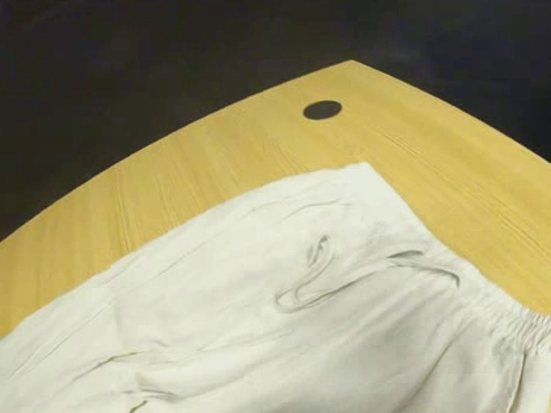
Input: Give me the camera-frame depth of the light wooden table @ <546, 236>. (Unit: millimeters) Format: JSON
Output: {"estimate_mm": 294}
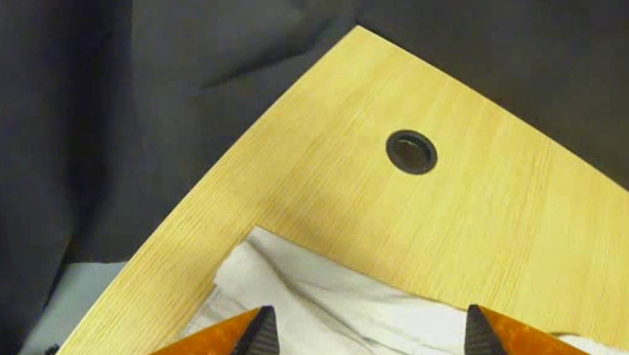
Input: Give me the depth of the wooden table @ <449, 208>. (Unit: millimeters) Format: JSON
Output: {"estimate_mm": 356}
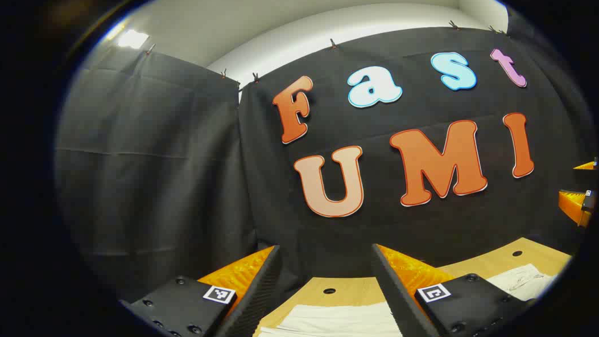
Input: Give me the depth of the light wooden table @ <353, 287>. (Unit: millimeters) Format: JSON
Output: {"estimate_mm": 513}
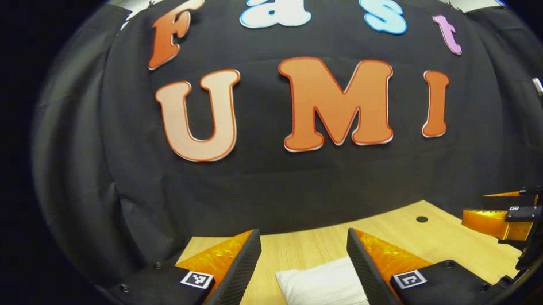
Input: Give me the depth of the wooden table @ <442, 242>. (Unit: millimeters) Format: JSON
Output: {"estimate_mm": 333}
